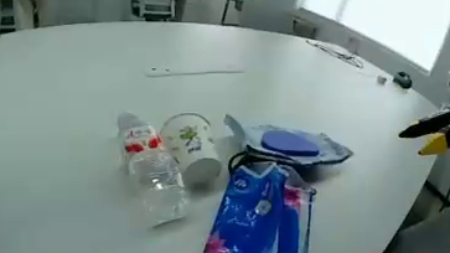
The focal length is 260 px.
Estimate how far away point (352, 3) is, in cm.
226.3
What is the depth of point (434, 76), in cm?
178.0
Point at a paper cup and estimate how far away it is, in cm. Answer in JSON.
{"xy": [186, 137], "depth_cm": 32.5}
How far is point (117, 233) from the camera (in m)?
0.250
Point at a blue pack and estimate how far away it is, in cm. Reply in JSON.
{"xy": [258, 239], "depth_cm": 26.3}
